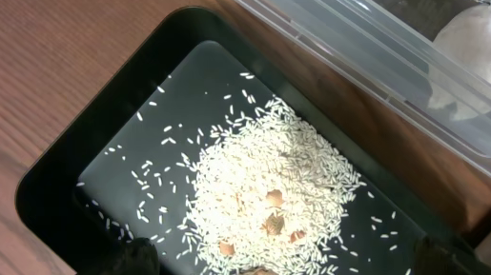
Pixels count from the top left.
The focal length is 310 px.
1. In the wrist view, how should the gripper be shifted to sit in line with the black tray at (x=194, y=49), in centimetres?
6.7 cm left; 3.3 cm up
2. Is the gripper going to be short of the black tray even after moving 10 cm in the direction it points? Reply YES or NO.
YES
